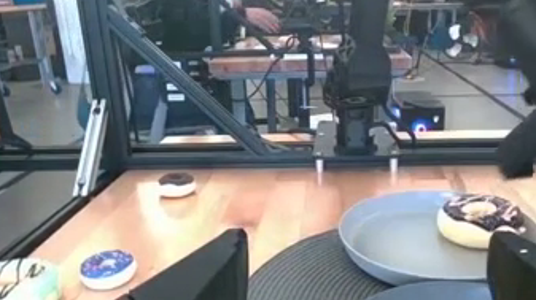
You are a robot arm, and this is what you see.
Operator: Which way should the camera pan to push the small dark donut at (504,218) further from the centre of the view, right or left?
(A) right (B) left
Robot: (B)
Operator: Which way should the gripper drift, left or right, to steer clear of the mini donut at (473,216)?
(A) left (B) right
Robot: (A)
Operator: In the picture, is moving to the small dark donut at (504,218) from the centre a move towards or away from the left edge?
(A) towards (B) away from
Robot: (B)
